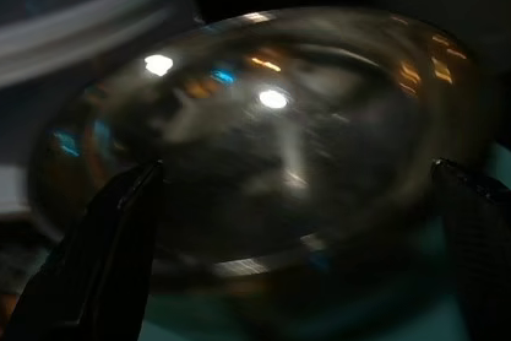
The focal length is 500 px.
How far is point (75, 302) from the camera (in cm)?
6.7
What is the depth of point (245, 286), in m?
0.116
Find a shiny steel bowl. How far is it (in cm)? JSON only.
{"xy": [298, 124], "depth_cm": 22.4}
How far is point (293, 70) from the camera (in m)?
0.235
